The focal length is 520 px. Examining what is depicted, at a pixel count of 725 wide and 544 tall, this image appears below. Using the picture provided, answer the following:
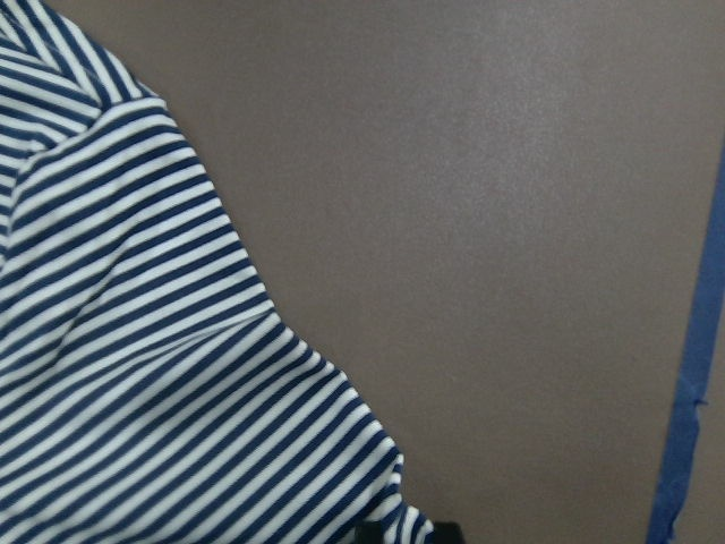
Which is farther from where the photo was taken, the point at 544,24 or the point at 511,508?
the point at 544,24

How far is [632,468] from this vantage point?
166mm

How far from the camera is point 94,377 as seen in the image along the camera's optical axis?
6.38 inches

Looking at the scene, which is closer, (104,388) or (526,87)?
(104,388)

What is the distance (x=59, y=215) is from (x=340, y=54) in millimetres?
105

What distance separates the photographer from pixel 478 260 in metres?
0.174

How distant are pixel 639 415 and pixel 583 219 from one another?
6.6 cm

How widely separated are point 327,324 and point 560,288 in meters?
0.078

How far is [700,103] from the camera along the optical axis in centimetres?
18.5

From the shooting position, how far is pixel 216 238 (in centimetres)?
16.9

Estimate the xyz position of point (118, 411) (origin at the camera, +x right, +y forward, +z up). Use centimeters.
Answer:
(-7.5, 16.0, -4.3)

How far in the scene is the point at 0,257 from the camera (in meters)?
0.157

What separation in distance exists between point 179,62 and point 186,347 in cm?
9.7

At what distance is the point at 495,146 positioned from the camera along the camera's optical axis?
18.0cm

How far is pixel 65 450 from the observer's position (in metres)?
0.159

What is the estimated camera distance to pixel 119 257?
165 mm

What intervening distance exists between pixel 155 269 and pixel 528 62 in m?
0.145

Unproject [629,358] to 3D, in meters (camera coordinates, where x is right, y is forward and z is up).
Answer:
(0.087, 0.171, -0.029)

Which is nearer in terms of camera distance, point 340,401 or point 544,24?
point 340,401

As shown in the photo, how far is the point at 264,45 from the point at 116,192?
0.232 feet

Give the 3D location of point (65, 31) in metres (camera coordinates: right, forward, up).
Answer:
(-0.100, 0.175, 0.080)
